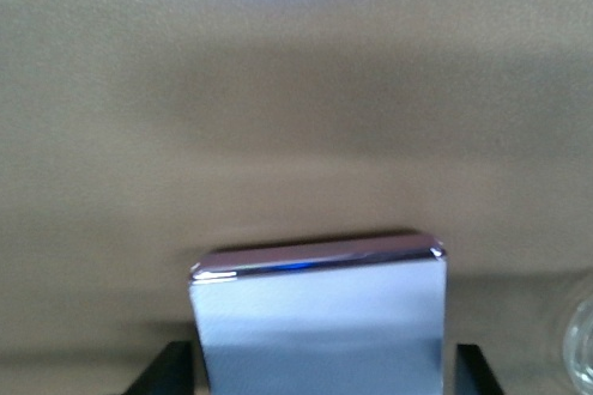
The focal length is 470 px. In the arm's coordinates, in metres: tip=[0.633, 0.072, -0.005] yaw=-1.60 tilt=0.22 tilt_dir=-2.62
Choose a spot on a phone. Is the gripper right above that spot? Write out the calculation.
Phone: at (321, 333)
Spot straight below the gripper: (329, 357)
Error right in the picture ≈ -0.003 m
Error up in the picture ≈ 0.021 m
Picture right, in the arm's axes = (cos(yaw), sin(yaw)) = (cos(-1.60), sin(-1.60)) = (-0.029, -1.000)
Picture up, in the arm's axes = (-sin(yaw), cos(yaw)) = (1.000, -0.029)
Move = error right × picture right + error up × picture up = -0.003 × (-0.029, -1.000) + 0.021 × (1.000, -0.029) = (0.021, 0.002) m
Target = tip + move = (0.633, 0.072) + (0.021, 0.002) = (0.654, 0.074) m
Length of the move = √(0.021² + 0.002²) = 0.021 m
Lined up (within 0.02 m)? 0.021 ≥ 0.02, so no
